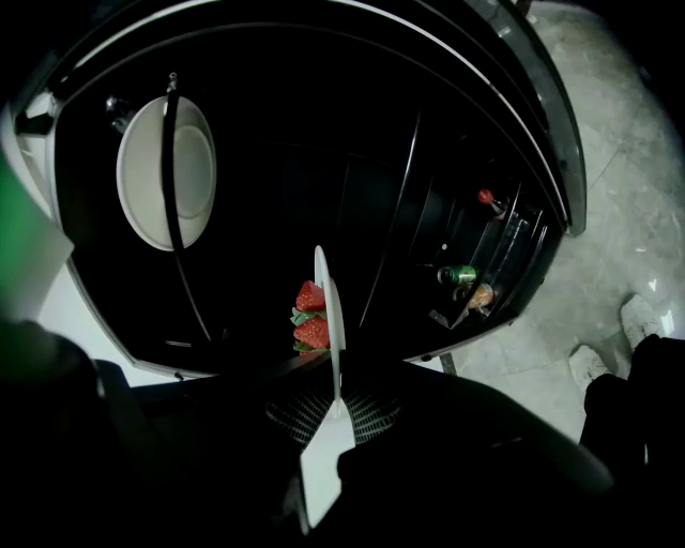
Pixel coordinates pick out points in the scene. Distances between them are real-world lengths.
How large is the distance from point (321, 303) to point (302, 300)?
0.018 m

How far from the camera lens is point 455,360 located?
702 millimetres

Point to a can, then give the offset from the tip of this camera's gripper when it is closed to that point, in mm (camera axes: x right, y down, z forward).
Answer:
(462, 275), offset (347, -44, 285)

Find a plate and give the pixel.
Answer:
(142, 173)

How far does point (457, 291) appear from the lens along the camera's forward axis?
0.375 meters

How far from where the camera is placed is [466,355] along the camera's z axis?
0.644m

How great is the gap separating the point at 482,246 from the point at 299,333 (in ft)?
1.804

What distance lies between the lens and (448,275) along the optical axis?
403 mm

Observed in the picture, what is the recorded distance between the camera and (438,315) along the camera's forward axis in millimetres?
325

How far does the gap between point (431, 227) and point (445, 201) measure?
0.097 meters

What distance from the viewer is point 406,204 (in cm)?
41.4

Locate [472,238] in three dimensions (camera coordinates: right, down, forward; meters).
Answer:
(0.420, -0.109, 0.430)

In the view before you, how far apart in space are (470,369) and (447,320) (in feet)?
2.053

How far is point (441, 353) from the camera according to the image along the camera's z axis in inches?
10.67

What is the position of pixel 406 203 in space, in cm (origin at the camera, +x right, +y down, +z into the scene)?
(17.9, -19.0, 41.2)

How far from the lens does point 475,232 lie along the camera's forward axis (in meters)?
0.417

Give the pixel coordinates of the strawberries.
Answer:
[308,318]
